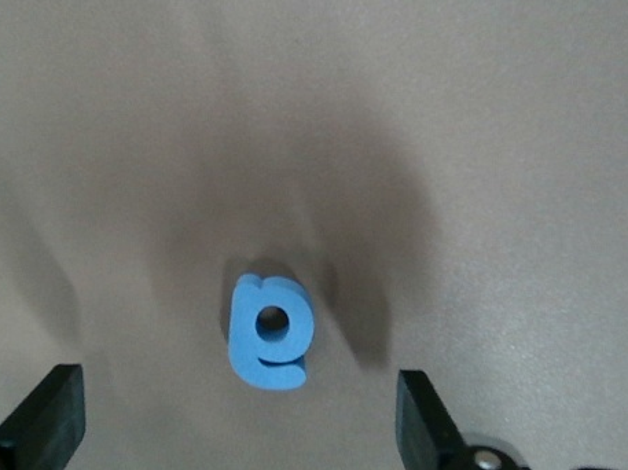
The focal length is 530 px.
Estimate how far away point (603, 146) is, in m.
0.139
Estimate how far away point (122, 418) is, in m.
0.171
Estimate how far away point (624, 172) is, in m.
0.141
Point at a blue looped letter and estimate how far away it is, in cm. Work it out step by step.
Pixel: (250, 340)
Edges: (271, 276), (271, 389)
Span in pixels = 389 - 276 = 113 px
Physical span ≈ 3.4 cm
Distance = focal length × physical span / span in pixels = 530 × 3.4 / 113 = 15.9 cm
